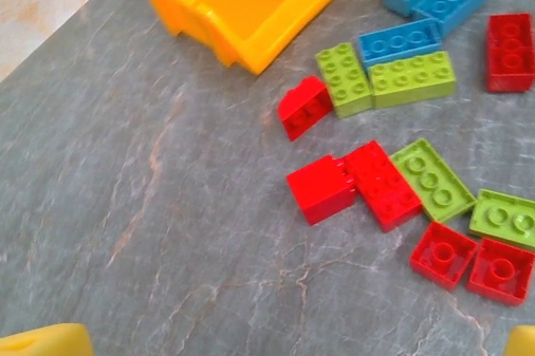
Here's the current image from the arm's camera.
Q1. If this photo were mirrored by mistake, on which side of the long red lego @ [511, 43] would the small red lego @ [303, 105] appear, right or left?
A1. right

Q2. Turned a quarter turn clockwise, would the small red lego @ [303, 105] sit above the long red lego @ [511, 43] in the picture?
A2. yes

